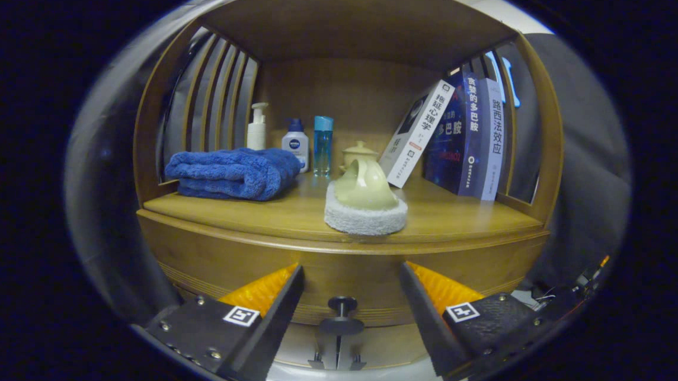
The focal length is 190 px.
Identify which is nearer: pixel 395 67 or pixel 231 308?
pixel 231 308

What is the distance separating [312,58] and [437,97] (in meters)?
0.353

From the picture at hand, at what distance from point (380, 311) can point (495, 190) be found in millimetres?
277

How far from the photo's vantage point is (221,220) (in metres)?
0.154

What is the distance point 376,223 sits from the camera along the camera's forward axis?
0.461ft

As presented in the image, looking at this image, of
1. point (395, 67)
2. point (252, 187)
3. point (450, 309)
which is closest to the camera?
point (450, 309)

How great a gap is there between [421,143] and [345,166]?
16.2 centimetres

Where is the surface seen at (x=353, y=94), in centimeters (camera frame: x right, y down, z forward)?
(3.2, -27.4, 42.8)

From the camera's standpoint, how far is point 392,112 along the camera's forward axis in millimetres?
435

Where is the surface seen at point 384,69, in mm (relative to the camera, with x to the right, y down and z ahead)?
(110, -365, 401)

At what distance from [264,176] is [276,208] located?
0.143ft

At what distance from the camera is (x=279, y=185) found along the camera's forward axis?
0.215 metres

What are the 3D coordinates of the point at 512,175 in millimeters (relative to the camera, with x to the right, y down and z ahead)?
(277, -31, 216)

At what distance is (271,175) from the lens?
207mm

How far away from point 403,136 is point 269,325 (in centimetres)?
36.2

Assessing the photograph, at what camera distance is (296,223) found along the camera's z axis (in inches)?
6.37

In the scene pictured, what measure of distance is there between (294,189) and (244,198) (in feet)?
0.263

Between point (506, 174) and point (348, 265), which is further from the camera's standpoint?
point (506, 174)

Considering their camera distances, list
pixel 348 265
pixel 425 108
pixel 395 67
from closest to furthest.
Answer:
pixel 348 265, pixel 425 108, pixel 395 67

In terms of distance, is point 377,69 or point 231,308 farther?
point 377,69

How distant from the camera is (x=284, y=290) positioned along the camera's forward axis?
9.8 cm

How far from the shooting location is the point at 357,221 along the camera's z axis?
0.466 feet

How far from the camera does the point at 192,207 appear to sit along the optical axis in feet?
0.575
